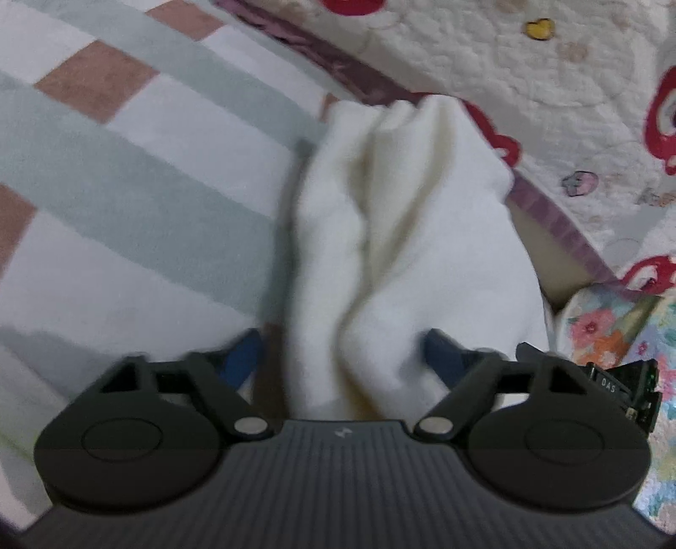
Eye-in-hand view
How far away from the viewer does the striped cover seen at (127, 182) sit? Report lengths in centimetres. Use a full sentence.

Looking through the camera, the striped cover seen at (127, 182) is about 13.3 centimetres away.

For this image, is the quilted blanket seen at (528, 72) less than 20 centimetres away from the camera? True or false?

false

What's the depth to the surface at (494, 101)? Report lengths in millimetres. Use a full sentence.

Looking through the camera, the surface at (494, 101) is about 332 millimetres away.

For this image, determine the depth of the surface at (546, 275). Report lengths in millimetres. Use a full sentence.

In camera coordinates, the surface at (546, 275) has a depth of 617 millimetres.

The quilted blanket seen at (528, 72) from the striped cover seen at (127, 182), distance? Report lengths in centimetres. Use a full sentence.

The vector from the quilted blanket seen at (528, 72) to the striped cover seen at (127, 182) has a length of 43.0 centimetres.

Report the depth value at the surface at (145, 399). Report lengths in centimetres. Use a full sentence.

The distance between the lens and the surface at (145, 399) is 6.2 centimetres.

